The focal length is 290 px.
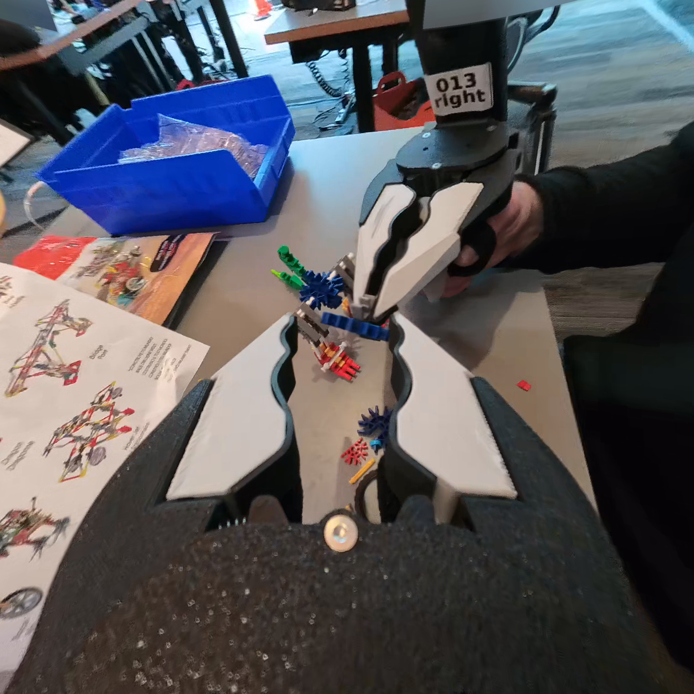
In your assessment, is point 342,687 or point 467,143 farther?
point 467,143

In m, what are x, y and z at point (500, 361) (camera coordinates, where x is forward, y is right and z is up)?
(0.255, 0.134, -0.013)

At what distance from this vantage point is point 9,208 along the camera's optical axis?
2197 millimetres

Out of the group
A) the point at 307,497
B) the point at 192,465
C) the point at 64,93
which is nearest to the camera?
the point at 192,465

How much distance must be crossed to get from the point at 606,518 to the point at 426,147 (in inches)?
13.07

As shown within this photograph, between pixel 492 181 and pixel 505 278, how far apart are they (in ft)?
0.511

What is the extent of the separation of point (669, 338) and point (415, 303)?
19.8cm

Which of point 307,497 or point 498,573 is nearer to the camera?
point 498,573

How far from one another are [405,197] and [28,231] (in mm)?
2905

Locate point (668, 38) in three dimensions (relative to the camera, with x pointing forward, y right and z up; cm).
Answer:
(202.4, 223.7, 214.2)

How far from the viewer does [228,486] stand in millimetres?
62

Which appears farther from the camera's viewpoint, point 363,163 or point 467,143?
point 363,163

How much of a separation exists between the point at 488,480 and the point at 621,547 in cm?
28.7

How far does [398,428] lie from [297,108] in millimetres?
3059

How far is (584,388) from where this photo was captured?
0.305 metres

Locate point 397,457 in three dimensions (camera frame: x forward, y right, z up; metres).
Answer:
(0.071, 0.012, -0.027)

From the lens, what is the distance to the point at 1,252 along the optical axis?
1777 millimetres

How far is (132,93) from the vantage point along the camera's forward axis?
2262 millimetres

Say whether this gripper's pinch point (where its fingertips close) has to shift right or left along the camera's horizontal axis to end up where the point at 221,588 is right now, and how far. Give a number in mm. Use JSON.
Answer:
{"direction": "left", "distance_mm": 20}

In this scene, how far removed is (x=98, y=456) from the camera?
0.159 meters

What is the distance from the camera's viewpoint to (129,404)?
0.575 ft

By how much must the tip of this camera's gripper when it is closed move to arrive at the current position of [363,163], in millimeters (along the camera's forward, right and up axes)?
(302, 26, 270)

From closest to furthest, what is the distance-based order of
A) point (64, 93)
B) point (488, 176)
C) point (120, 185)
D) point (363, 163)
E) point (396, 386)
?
point (396, 386), point (488, 176), point (120, 185), point (363, 163), point (64, 93)

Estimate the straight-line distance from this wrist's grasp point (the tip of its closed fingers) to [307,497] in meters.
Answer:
0.152

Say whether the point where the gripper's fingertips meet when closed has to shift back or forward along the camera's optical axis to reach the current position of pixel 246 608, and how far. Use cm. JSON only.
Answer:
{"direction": "back", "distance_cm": 10.9}

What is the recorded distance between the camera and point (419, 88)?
1648mm

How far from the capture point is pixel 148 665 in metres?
0.038
